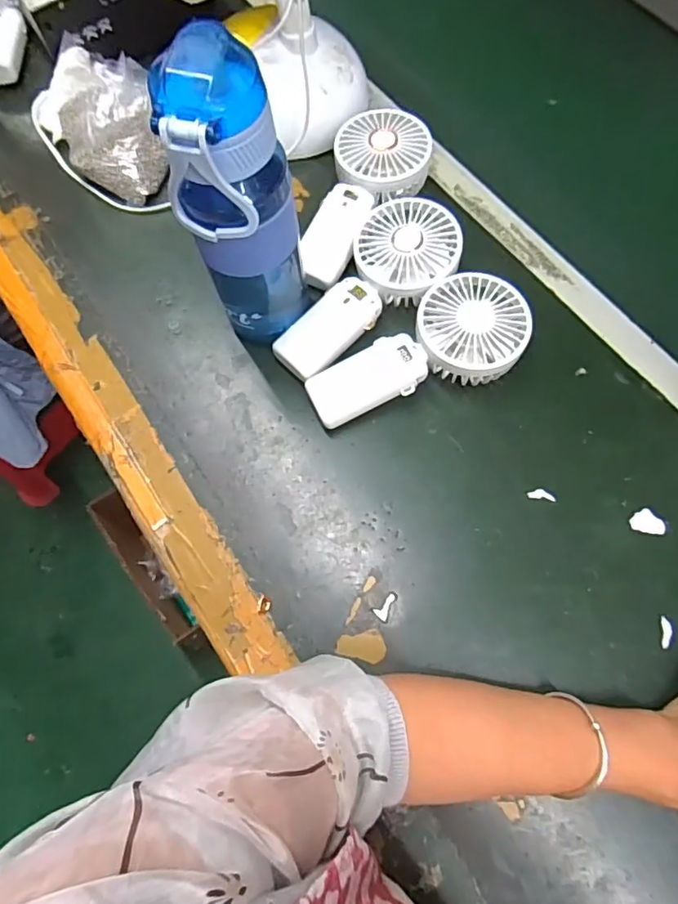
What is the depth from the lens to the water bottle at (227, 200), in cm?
37.7
